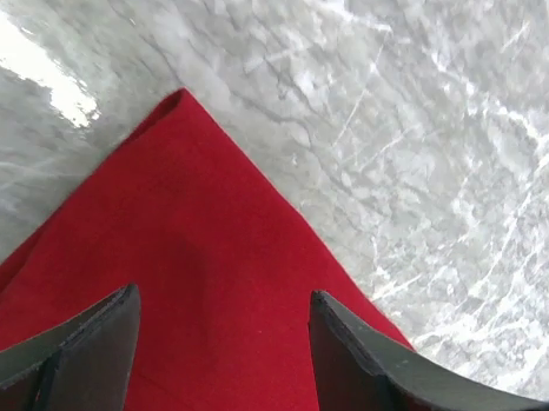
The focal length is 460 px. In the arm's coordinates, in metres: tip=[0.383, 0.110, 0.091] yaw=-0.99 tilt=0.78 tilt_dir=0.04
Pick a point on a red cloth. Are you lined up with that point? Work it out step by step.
Red cloth: at (176, 217)
Where the gripper would land, going straight down: (155, 248)
Error right in the picture ≈ 0.011 m
Error up in the picture ≈ 0.014 m
Picture right, in the arm's axes = (cos(yaw), sin(yaw)) = (cos(-0.99), sin(-0.99)) = (0.549, -0.836)
Picture up, in the arm's axes = (-sin(yaw), cos(yaw)) = (0.836, 0.549)
Move = error right * picture right + error up * picture up = 0.011 * (0.549, -0.836) + 0.014 * (0.836, 0.549) = (0.018, -0.002) m
Target = tip + move = (0.383, 0.110) + (0.018, -0.002) = (0.401, 0.108) m
Length of the move = sqrt(0.018^2 + (-0.002)^2) = 0.018 m
Lined up (within 0.02 m)? 0.018 < 0.02, so yes
